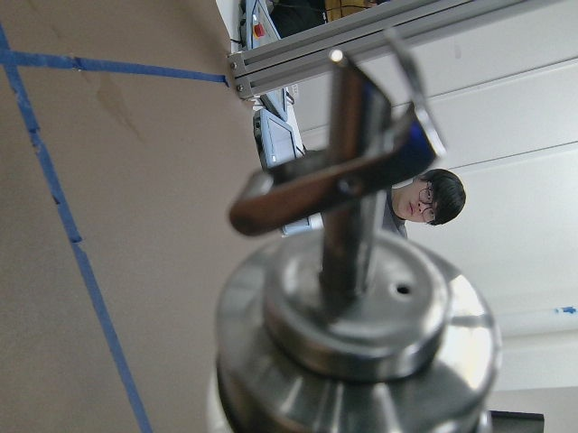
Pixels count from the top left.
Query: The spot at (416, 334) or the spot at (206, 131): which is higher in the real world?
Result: The spot at (416, 334).
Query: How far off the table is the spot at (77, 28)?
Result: Around 0 millimeters.
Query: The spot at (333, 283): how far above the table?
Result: Around 204 millimeters.
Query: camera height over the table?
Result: Around 236 millimeters.
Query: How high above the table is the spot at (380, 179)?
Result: Around 226 millimeters.
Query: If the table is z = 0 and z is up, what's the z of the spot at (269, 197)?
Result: Around 194 millimeters.
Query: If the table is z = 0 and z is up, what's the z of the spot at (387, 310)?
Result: Around 219 millimeters.
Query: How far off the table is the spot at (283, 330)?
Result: Around 191 millimeters.
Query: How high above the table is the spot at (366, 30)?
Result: Around 205 millimeters.
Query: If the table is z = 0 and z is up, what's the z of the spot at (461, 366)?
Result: Around 236 millimeters.
